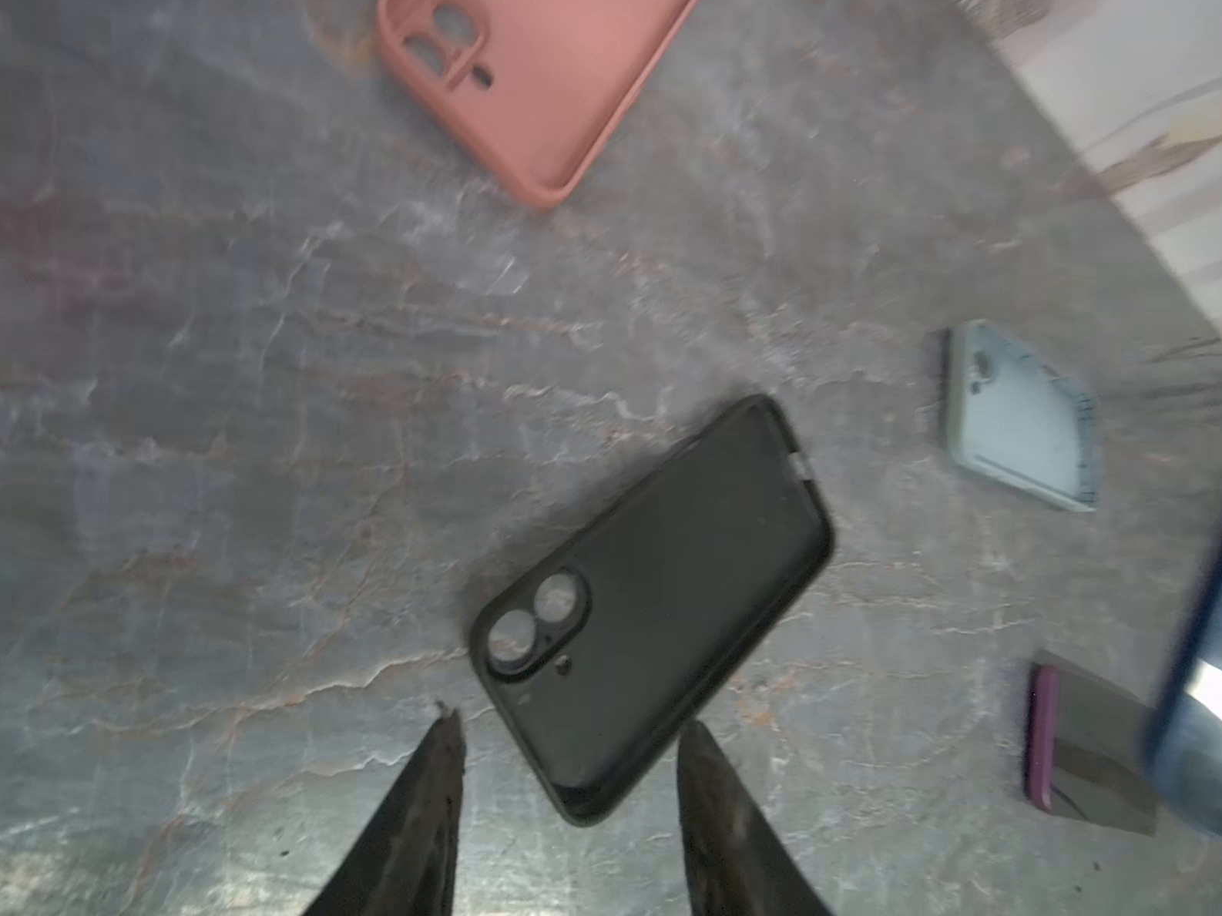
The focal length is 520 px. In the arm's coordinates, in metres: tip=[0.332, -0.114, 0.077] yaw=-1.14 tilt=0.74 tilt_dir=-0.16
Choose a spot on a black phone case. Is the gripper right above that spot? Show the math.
Black phone case: pixel (695, 561)
Spot straight below the gripper: (463, 660)
Error right in the image ≈ 0.088 m
Error up in the image ≈ 0.024 m
Image right, in the arm's axes = (cos(yaw), sin(yaw)) = (cos(-1.14), sin(-1.14)) = (0.418, -0.909)
Image up, in the arm's axes = (-sin(yaw), cos(yaw)) = (0.909, 0.418)
Move = error right · image right + error up · image up = 0.088 · (0.418, -0.909) + 0.024 · (0.909, 0.418) = (0.059, -0.070) m
Goal = tip + move = (0.332, -0.114) + (0.059, -0.070) = (0.391, -0.184) m
Length of the move = √(0.059² + (-0.070)²) = 0.092 m
Lined up (within 0.02 m)? 0.092 ≥ 0.02, so no
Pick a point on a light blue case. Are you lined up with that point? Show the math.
Light blue case: pixel (1018, 417)
Spot straight below the gripper: (463, 660)
Error right in the image ≈ 0.327 m
Error up in the image ≈ 0.093 m
Image right, in the arm's axes = (cos(yaw), sin(yaw)) = (cos(-1.14), sin(-1.14)) = (0.418, -0.909)
Image up, in the arm's axes = (-sin(yaw), cos(yaw)) = (0.909, 0.418)
Move = error right · image right + error up · image up = 0.327 · (0.418, -0.909) + 0.093 · (0.909, 0.418) = (0.221, -0.258) m
Goal = tip + move = (0.332, -0.114) + (0.221, -0.258) = (0.553, -0.372) m
Length of the move = √(0.221² + (-0.258)²) = 0.340 m
Lined up (within 0.02 m)? 0.340 ≥ 0.02, so no
